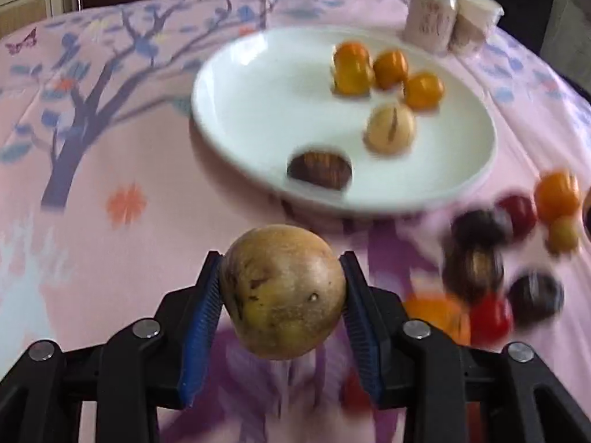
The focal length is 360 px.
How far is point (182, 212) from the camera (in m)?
0.227
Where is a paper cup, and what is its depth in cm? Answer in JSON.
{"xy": [480, 13], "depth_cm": 37.9}
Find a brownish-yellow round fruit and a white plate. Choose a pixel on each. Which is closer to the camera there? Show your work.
Brownish-yellow round fruit: at (283, 285), depth ≈ 9.0 cm
White plate: at (264, 102), depth ≈ 31.0 cm
Depths: 9.0 < 31.0
Answer: brownish-yellow round fruit
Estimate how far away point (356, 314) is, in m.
0.090
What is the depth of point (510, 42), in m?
0.484
